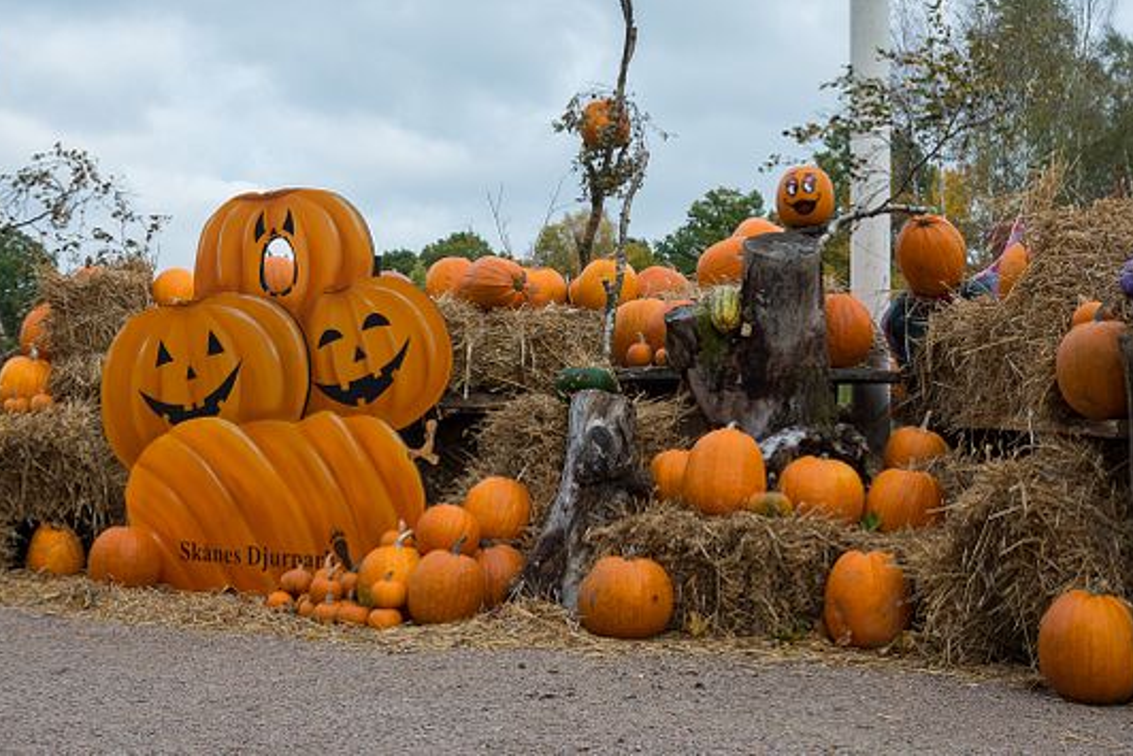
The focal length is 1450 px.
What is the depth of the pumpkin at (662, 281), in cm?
979.7
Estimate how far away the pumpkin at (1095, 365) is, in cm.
587.9
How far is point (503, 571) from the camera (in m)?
7.38
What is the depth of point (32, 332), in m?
9.98
